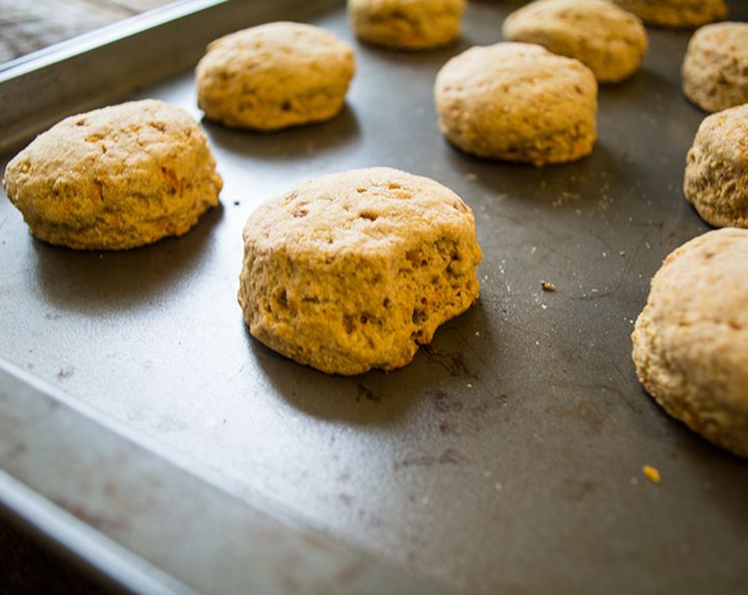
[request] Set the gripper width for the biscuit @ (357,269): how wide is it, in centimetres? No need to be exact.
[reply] About 6 cm across.
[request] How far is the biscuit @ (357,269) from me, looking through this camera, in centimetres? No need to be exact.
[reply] I'd say 28 cm.
